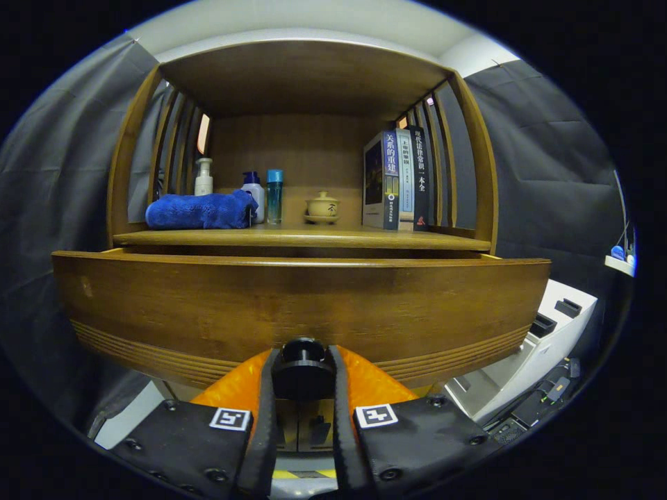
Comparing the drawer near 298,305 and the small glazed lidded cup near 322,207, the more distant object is the small glazed lidded cup.
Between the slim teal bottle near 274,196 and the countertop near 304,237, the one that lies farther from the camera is the slim teal bottle.
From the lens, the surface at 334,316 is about fourteen centimetres away.
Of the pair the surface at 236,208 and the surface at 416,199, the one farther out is the surface at 416,199.
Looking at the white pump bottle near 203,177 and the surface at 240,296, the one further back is the white pump bottle near 203,177.
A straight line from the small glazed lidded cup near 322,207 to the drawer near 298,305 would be forty centimetres long.
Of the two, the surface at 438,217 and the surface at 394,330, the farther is the surface at 438,217.
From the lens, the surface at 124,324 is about twelve centimetres away.
